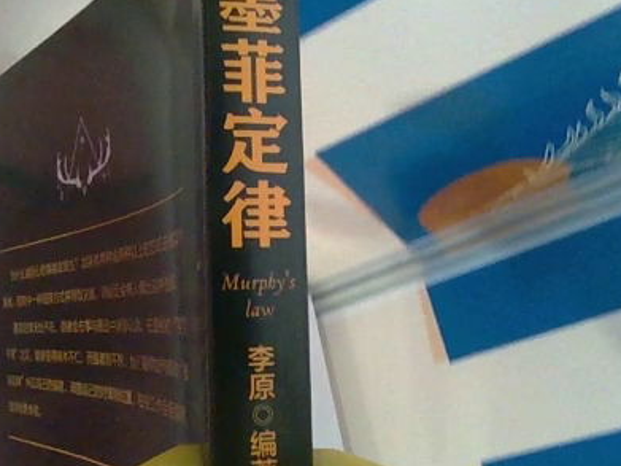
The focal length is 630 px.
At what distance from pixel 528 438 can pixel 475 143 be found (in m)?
0.314

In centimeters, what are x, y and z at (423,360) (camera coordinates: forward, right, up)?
(73.5, 13.0, -14.8)

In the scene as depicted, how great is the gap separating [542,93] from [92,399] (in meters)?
0.495

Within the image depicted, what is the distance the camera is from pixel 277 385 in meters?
0.076

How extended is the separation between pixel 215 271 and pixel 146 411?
0.059 meters

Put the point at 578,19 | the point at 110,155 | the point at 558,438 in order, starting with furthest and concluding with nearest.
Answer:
1. the point at 558,438
2. the point at 578,19
3. the point at 110,155

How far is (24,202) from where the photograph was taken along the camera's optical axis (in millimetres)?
158

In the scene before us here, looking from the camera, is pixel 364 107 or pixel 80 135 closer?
pixel 80 135

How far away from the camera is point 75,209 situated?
0.462 feet

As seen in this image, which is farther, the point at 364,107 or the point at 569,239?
the point at 569,239

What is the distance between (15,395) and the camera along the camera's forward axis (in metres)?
0.161

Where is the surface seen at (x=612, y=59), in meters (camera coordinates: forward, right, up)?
(0.522, 0.240, 0.138)

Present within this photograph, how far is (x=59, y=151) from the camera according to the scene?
14.6 cm

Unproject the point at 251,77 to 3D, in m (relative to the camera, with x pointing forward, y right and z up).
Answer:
(0.078, -0.007, 0.019)

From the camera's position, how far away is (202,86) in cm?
7.8

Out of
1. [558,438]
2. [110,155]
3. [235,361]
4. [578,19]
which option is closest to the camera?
[235,361]

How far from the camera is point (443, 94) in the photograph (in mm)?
514

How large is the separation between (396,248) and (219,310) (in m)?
0.687

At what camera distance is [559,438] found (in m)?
0.652

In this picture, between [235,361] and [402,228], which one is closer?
[235,361]

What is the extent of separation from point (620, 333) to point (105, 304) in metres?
0.648

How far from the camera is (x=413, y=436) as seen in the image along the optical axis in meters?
0.708

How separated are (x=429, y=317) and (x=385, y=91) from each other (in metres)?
0.340
